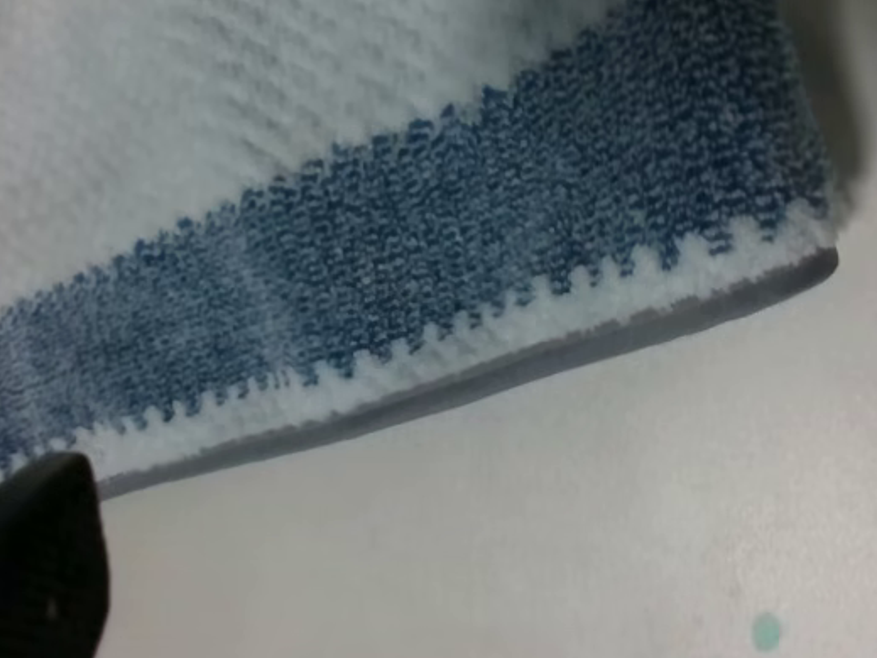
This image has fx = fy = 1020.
Along the gripper's pointing direction, the thin grey stitched hem at (472, 381) lies ahead of the fingertips by 88 millimetres.
